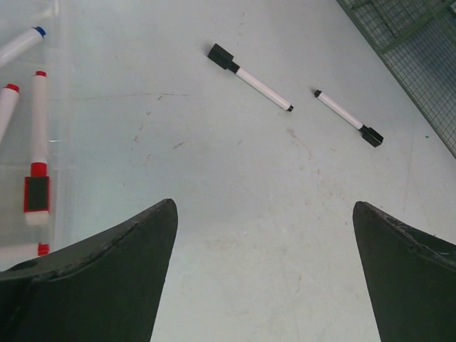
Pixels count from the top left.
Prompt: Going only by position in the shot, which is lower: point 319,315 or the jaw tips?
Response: In the shot, point 319,315 appears lower than the jaw tips.

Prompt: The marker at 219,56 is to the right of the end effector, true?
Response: No

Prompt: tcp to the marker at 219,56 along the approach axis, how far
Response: 204 mm more.

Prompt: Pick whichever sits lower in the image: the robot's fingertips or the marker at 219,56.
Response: In the image, the robot's fingertips appear lower than the marker at 219,56.

